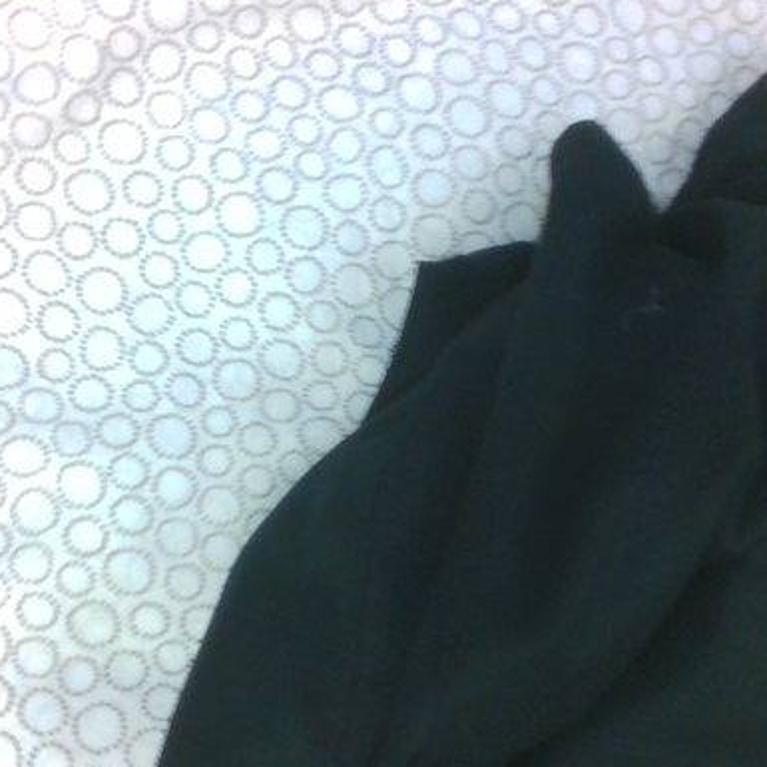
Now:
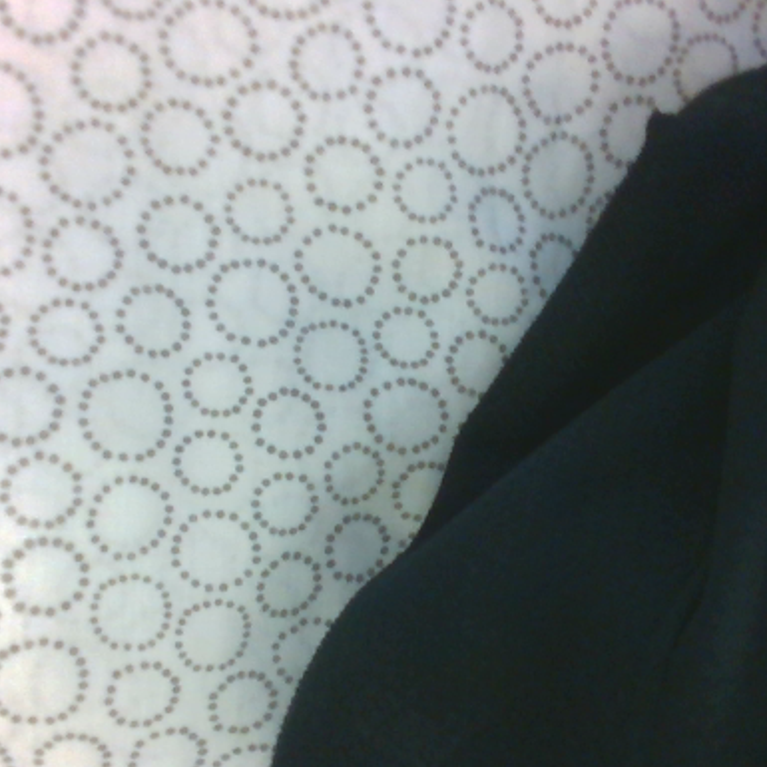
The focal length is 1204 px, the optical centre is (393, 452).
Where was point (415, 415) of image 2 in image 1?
[327, 435]
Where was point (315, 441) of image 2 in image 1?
[271, 448]
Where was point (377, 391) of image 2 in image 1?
[305, 423]
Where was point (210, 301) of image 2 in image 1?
[215, 378]
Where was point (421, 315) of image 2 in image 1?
[329, 384]
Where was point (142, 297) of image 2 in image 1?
[180, 377]
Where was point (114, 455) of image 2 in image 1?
[165, 457]
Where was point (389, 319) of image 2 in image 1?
[312, 387]
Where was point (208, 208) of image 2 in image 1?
[214, 331]
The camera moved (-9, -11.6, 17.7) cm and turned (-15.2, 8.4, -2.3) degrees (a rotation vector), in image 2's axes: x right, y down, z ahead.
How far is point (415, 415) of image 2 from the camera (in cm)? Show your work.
In image 1: (327, 435)
Lens distortion: small
Without the rotation = (327, 435) rotated by (15.2, -8.4, 2.3) degrees = (147, 96)
Parallax in y = 96 - 415 = -319 px
Pixels from centre = 96 - 452 = -356 px
Depth = (focal length * move down - pixels from centre * move ahead) / parallax = (1204 * (-11.6) - (-356) * 17.7) / (-319) = (-13966.4 - (-6301.2)) / (-319) = -7665.2 / (-319) = 24.0 cm
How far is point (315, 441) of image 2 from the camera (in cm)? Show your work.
In image 1: (271, 448)
Lens distortion: small
Without the rotation = (271, 448) rotated by (15.2, -8.4, 2.3) degrees = (86, 106)
Parallax in y = 106 - 441 = -335 px
Pixels from centre = 106 - 452 = -346 px
Depth = (focal length * move down - pixels from centre * move ahead) / parallax = (1204 * (-11.6) - (-346) * 17.7) / (-335) = (-13966.4 - (-6124.2)) / (-335) = -7842.2 / (-335) = 23.4 cm
